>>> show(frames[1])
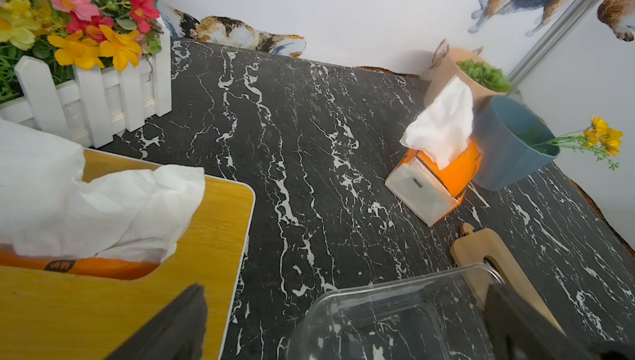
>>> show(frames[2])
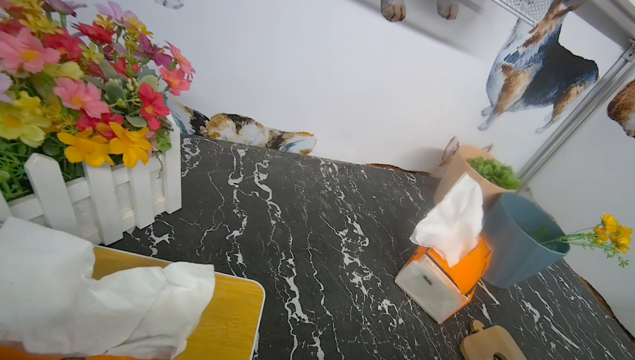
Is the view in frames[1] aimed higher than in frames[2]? no
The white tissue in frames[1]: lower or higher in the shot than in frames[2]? higher
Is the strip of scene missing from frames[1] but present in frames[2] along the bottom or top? top
